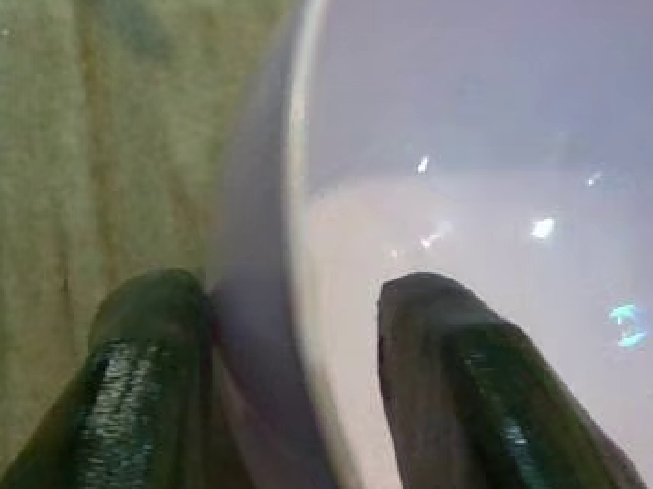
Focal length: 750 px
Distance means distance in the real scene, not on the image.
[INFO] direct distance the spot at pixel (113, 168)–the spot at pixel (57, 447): 3.4 inches
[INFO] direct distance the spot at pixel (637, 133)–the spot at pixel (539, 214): 1.1 inches
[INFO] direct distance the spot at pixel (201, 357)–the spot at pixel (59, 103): 3.2 inches
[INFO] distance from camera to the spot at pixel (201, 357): 3.1 inches
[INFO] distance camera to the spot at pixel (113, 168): 5.5 inches
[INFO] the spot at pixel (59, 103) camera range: 5.5 inches
